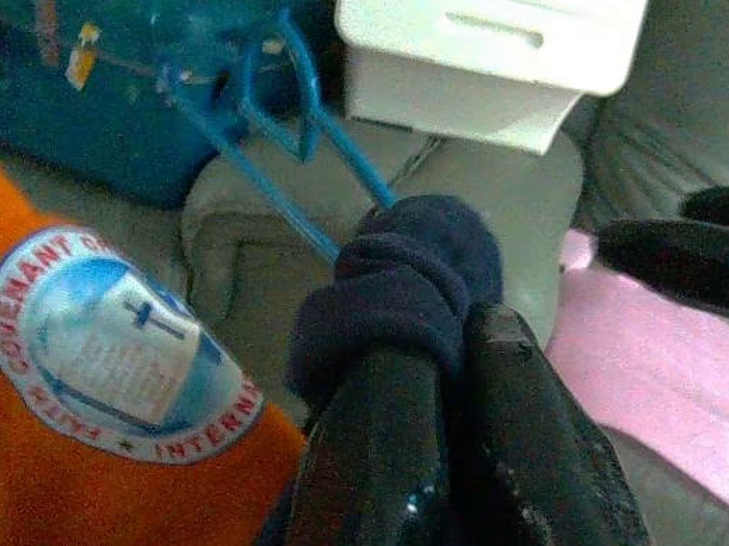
Q1. Guess how far pixel (x=520, y=136) is from the lens. [cm] Digits only.
A1. 81.2

Q2. How far apart, point to point, are pixel (x=442, y=277) and pixel (x=443, y=359), in cm? Digits only.
A2. 1.7

Q3. I want the one farther from the camera, pixel (x=708, y=496) or pixel (x=595, y=163).
A3. pixel (x=595, y=163)

Q4. Farther one, pixel (x=160, y=377) or pixel (x=442, y=277)?
A4. pixel (x=160, y=377)

